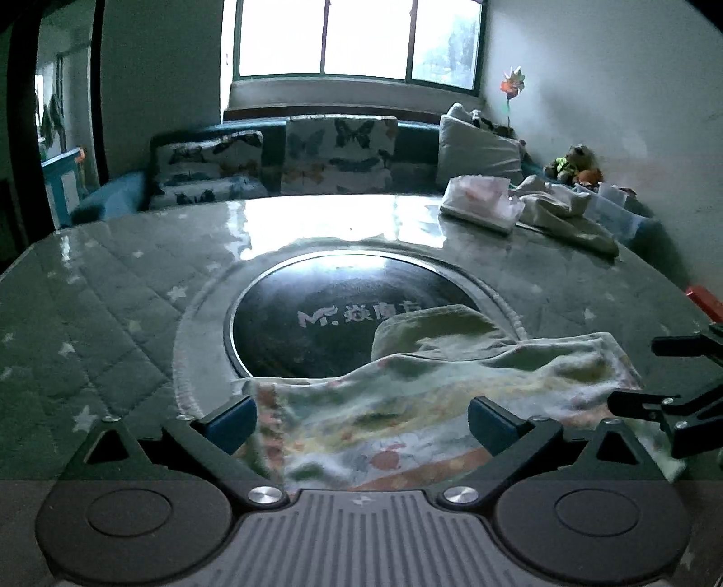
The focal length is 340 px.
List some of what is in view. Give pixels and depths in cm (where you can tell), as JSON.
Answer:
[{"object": "crumpled beige cloth", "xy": [564, 216], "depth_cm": 53.0}, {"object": "bright window", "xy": [356, 38]}, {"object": "sofa", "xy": [406, 144], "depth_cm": 177.5}, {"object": "patterned garment", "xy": [406, 406], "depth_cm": 19.4}, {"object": "dark round inset", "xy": [316, 316], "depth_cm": 29.2}, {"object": "table", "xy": [113, 289], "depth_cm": 30.0}]

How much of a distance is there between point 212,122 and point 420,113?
4.772 feet

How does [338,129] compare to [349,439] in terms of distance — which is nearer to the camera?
[349,439]

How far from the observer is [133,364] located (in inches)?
8.66

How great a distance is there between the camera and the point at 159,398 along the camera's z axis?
19.9 centimetres

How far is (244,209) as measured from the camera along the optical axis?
1.618 ft

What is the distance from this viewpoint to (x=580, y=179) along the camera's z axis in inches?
61.34

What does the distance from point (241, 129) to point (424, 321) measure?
5.805 ft

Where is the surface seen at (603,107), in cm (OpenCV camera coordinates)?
(140.7, -123.0, 129.5)

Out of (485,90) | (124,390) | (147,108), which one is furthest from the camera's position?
(485,90)

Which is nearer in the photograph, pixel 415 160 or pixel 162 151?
pixel 162 151

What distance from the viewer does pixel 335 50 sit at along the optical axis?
2009mm

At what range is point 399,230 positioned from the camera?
0.455m

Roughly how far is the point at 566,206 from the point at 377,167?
1365 millimetres

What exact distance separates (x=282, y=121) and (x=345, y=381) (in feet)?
5.992

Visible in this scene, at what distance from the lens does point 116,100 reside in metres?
1.232

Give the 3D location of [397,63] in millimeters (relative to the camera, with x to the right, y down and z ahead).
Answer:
(276, -2075, 2168)

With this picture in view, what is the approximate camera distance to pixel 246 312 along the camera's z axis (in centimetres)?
29.0
